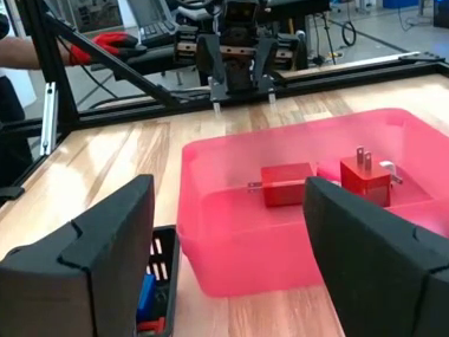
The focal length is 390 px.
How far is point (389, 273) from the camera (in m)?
0.068
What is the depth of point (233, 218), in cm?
42.1
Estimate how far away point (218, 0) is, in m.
0.581
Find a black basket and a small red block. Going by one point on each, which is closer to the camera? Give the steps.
Black basket: pixel (166, 247), depth ≈ 33.4 cm
Small red block: pixel (284, 177), depth ≈ 42.8 cm
Compare the depths: 33.4 < 42.8
Answer: black basket
